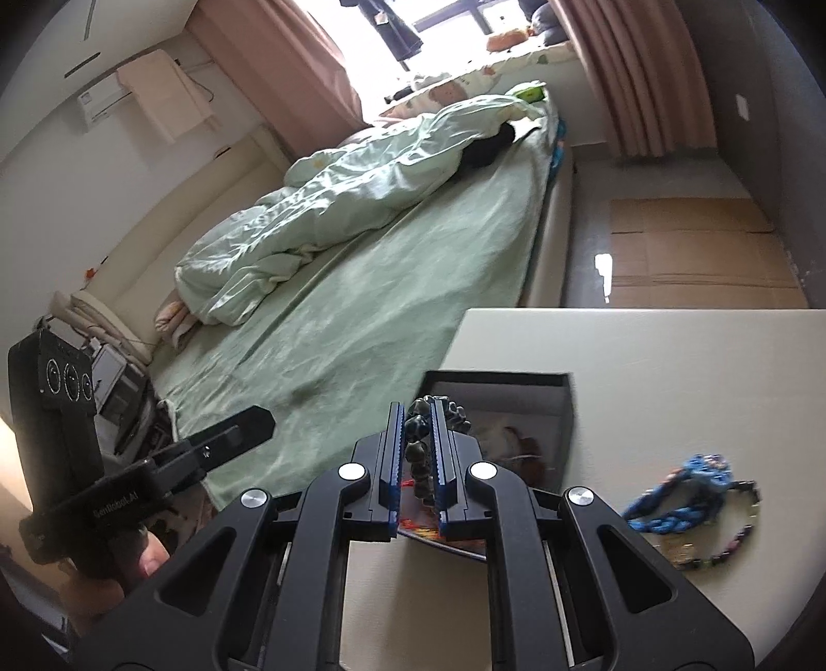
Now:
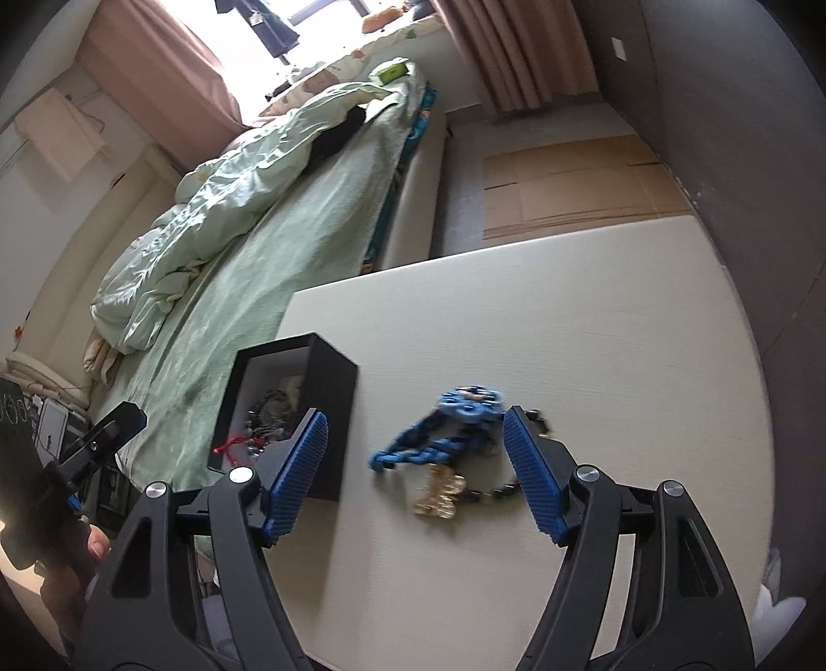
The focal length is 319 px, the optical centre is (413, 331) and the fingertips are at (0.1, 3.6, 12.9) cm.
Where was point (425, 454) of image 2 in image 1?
[667, 523]
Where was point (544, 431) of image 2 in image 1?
[755, 501]
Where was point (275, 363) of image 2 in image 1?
[476, 394]
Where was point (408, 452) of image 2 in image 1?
[648, 521]
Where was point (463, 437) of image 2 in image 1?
[703, 506]
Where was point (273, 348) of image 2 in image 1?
[486, 378]
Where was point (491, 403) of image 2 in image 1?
[728, 472]
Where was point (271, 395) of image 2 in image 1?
[459, 427]
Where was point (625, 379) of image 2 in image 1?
[808, 456]
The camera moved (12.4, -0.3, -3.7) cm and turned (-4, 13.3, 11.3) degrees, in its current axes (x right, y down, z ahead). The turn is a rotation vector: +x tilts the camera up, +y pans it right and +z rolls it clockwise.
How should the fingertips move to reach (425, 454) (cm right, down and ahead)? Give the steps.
Same point in image 1: (667, 523)
Lens distortion: too large to triangulate
Estimated depth ≈ 18.9 cm
Right of the camera ≈ 0.8 cm
Down from the camera ≈ 7.7 cm
Offset = (right, down, depth) - fingertips = (0.8, 7.7, 18.9) - (0.1, 3.6, 12.9) = (0.7, 4.1, 6.0) cm
Is that point where the fingertips would close? no
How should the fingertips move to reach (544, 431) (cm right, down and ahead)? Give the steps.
Same point in image 1: (755, 501)
Lens distortion: too large to triangulate
Estimated depth ≈ 17.3 cm
Right of the camera ≈ 7.9 cm
Down from the camera ≈ 6.0 cm
Offset = (right, down, depth) - fingertips = (7.9, 6.0, 17.3) - (0.1, 3.6, 12.9) = (7.8, 2.4, 4.4) cm
Is that point where the fingertips would close? no
